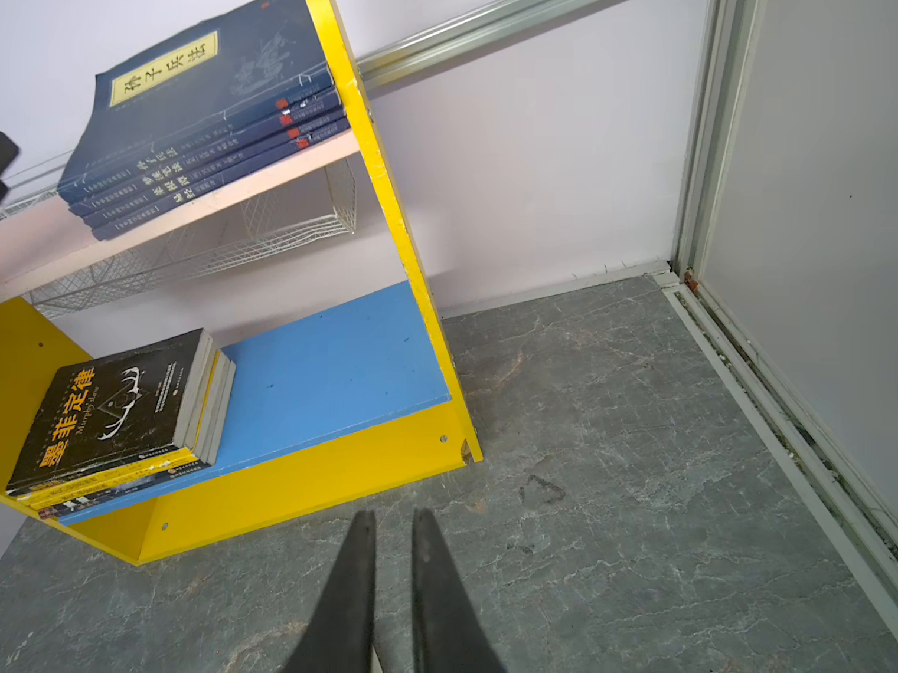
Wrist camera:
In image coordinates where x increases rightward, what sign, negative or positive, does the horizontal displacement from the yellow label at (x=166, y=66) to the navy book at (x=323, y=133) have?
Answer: positive
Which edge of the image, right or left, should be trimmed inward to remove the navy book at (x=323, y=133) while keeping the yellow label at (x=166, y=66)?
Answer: right
